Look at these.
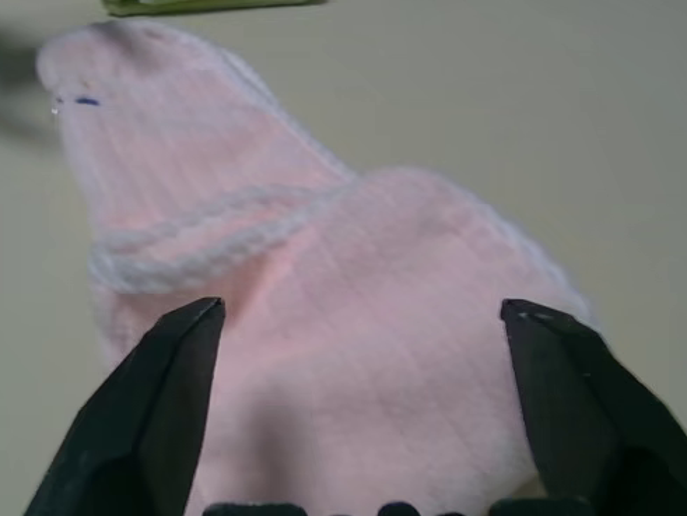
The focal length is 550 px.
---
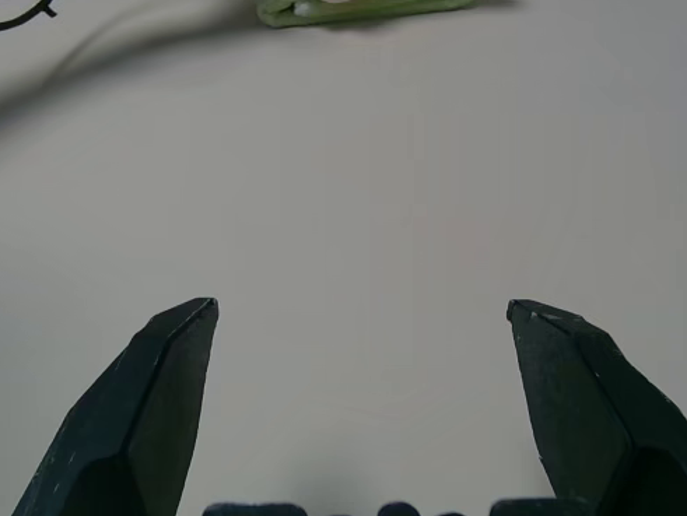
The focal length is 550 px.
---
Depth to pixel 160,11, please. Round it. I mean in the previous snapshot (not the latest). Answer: 43 cm
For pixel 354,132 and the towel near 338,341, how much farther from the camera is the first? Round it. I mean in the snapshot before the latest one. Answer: 14 cm
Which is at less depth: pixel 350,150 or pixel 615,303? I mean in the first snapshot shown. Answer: Pixel 615,303
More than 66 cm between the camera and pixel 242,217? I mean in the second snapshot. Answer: No
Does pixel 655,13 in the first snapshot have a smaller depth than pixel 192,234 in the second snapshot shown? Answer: No
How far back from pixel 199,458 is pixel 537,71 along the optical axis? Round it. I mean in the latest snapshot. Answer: 20 cm
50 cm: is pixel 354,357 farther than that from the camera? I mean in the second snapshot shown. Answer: No
